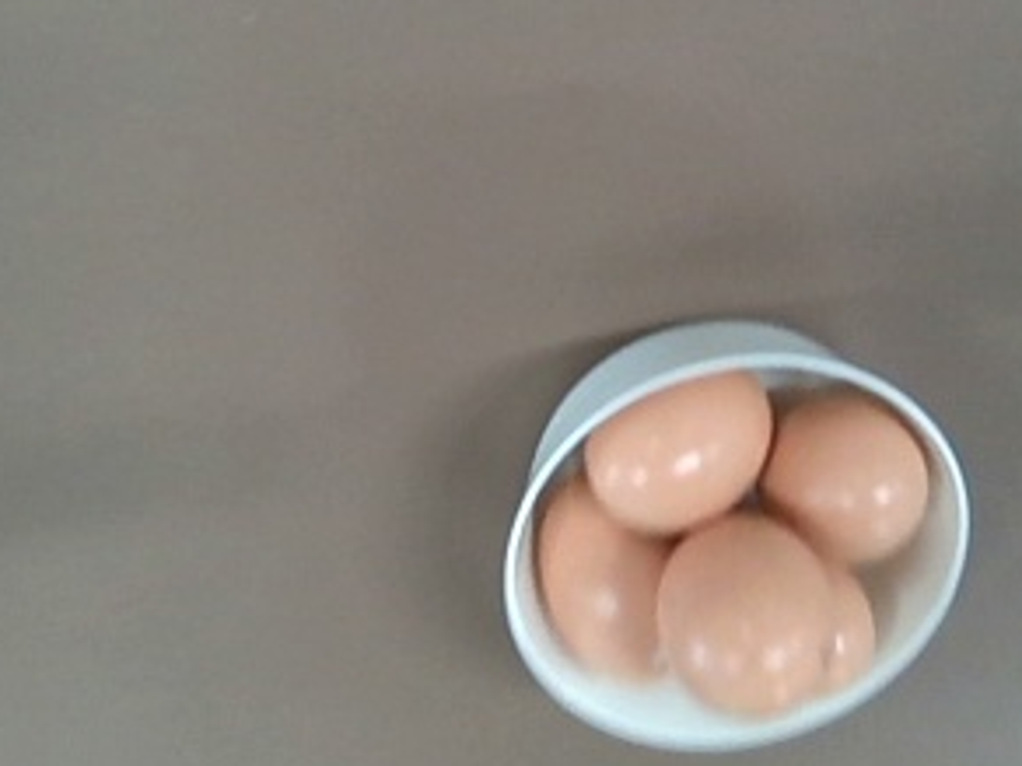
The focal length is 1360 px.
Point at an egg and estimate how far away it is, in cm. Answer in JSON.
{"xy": [673, 459], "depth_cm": 31.8}
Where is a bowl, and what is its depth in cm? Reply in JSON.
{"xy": [915, 589], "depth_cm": 35.2}
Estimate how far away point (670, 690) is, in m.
0.36
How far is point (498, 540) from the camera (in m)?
0.38
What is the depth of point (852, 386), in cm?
35.3
